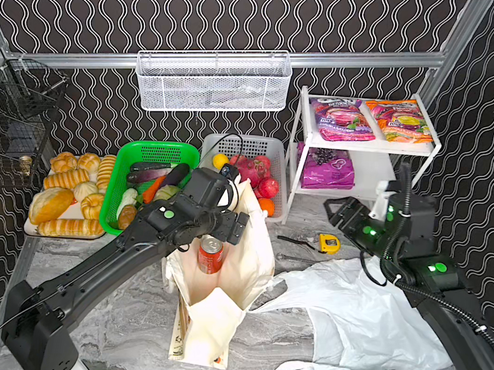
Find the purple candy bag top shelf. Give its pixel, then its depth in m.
(339, 120), 0.810 m
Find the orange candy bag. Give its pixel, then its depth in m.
(401, 121), 0.812 m
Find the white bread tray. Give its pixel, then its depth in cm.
(74, 212), 109.7 cm
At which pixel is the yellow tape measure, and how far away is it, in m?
(329, 244), 1.000 m
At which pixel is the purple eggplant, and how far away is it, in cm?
(177, 172), 115.6 cm
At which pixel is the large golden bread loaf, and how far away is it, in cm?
(46, 205), 104.4 cm
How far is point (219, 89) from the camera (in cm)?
97.5
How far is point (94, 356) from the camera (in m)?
0.832
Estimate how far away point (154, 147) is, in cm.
117.2
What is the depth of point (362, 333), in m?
0.861
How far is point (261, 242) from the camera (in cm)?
75.0
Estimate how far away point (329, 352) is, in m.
0.835
